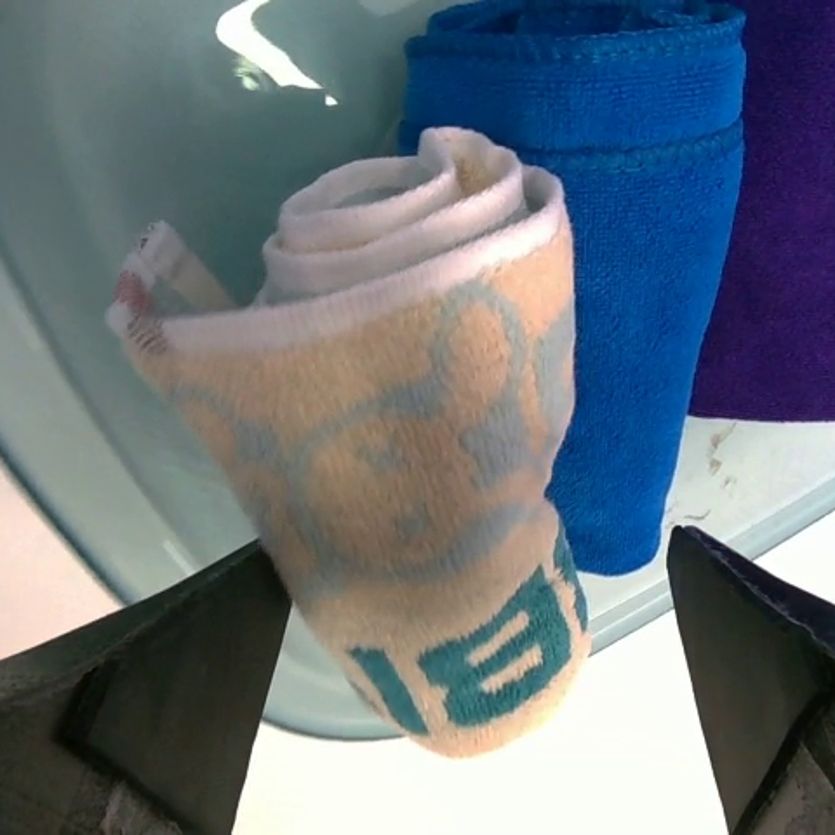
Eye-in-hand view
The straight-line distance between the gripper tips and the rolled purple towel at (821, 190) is 144 mm.
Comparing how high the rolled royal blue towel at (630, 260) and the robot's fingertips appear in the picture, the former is higher.
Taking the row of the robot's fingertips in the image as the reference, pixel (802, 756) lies below it.
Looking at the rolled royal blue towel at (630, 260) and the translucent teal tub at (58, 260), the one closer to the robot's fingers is the rolled royal blue towel.
